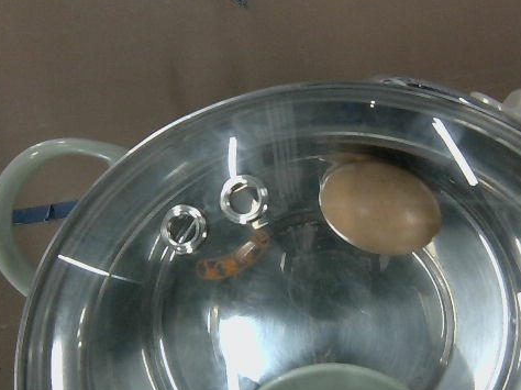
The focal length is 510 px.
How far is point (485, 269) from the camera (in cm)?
25.5
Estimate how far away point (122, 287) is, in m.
0.214
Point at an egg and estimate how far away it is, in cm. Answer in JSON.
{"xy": [375, 203], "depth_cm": 23.1}
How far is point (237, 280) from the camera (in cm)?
28.3
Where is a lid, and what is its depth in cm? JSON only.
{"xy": [199, 278], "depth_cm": 27.2}
